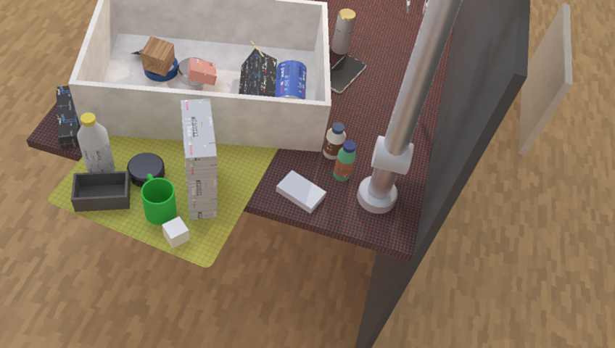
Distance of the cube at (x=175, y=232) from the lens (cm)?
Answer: about 124 centimeters
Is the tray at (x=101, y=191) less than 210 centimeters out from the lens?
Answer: yes
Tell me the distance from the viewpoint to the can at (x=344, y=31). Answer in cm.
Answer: about 166 centimeters
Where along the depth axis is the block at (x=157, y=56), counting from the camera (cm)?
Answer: about 148 centimeters
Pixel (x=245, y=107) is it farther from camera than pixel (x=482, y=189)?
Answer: no
